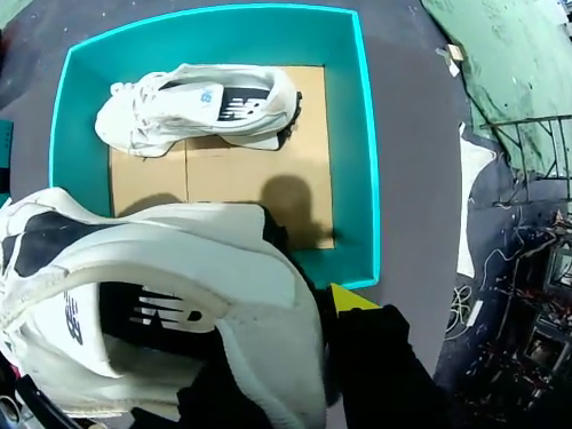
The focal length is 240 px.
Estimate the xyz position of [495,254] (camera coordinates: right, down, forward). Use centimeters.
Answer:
(162.0, 35.5, 135.2)

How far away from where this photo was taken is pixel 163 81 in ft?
0.71

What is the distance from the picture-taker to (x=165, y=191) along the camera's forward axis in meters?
0.33

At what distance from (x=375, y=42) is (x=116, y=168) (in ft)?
1.60

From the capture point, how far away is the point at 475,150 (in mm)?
736

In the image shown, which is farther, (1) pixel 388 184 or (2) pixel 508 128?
(2) pixel 508 128

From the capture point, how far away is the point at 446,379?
148.0cm

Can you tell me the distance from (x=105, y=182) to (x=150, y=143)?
13.1 centimetres

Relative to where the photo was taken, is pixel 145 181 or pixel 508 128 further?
pixel 508 128

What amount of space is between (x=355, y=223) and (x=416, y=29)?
171.5cm

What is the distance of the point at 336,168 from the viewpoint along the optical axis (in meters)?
0.31

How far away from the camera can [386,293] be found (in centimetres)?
38.8

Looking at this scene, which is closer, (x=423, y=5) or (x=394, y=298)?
(x=394, y=298)

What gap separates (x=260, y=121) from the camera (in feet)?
0.79

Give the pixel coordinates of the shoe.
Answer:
(135,301)

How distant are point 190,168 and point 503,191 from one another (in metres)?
2.05

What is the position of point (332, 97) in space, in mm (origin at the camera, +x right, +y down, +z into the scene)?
(61, -160, 301)

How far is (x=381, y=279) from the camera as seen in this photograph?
0.38 metres
